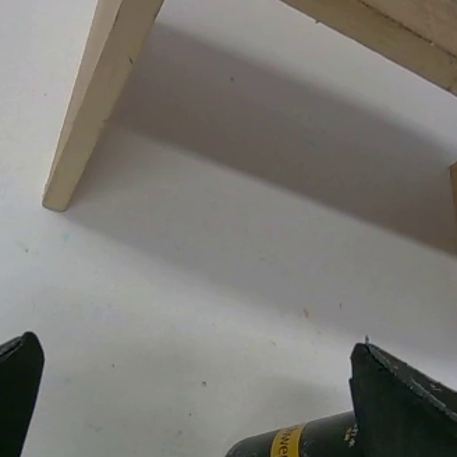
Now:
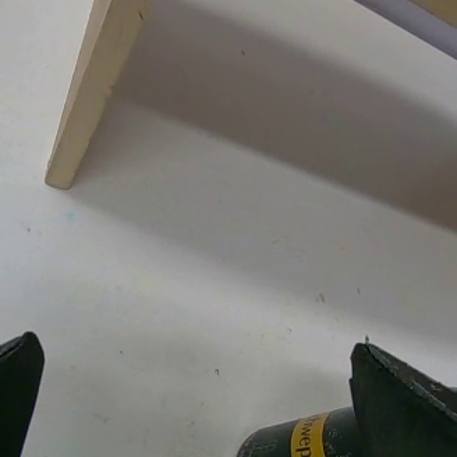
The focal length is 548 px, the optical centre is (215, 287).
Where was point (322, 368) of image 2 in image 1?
[304, 380]
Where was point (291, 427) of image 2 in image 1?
[272, 436]
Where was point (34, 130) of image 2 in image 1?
[32, 155]
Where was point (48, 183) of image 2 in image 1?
[45, 206]
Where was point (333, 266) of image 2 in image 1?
[317, 283]
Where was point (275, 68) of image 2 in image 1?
[262, 93]
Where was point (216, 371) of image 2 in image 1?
[203, 383]
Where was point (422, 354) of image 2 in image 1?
hidden
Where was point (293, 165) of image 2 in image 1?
[279, 186]
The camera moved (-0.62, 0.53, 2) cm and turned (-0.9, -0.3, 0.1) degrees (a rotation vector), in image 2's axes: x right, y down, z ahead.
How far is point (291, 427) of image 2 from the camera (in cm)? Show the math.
In image 1: (272, 436)
Lens distortion: small
Corrected for the turn = (272, 436) rotated by (0.9, 0.3, -0.1) degrees = (275, 427)
Shift in x = 275 - 291 = -16 px
Pixels from centre = 275 - 215 = 60 px
Depth = (focal length * move right - pixels from centre * move ahead) / shift = (548 * (-0.62) - 60 * 2) / (-16) = (-339.76 - 120) / (-16) = -459.76 / (-16) = 28.7 cm
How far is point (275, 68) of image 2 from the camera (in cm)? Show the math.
In image 1: (262, 93)
Lens distortion: small
Corrected for the turn = (262, 93) rotated by (0.9, 0.3, -0.1) degrees = (265, 83)
Shift in y = 83 - 68 = 15 px
Pixels from centre = 83 - 287 = -204 px
Depth = (focal length * move down - pixels from centre * move ahead) / shift = (548 * 0.53 - (-204) * 2) / 15 = (290.44 - (-408)) / 15 = 698.44 / 15 = 46.6 cm
